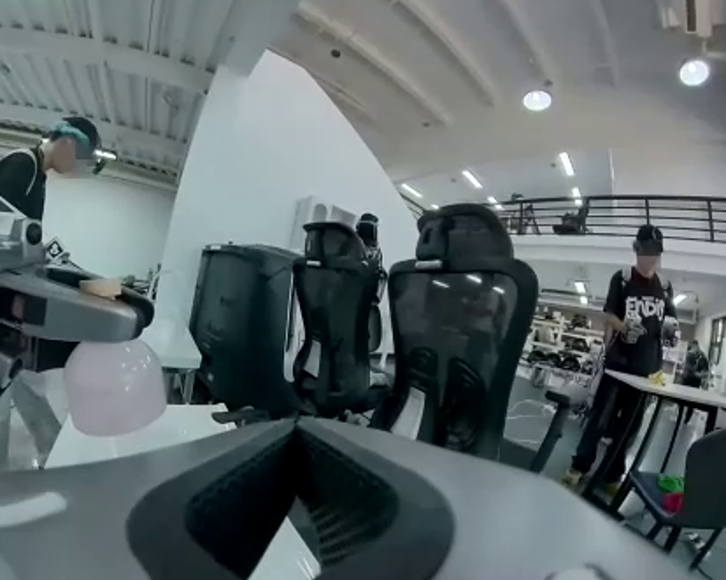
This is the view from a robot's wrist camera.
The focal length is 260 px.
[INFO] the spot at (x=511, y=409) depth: 3018 millimeters
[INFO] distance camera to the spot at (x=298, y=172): 2695 millimeters
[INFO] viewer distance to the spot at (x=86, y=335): 108 millimeters
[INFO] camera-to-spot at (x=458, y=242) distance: 698 millimeters
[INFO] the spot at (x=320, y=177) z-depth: 2903 millimeters
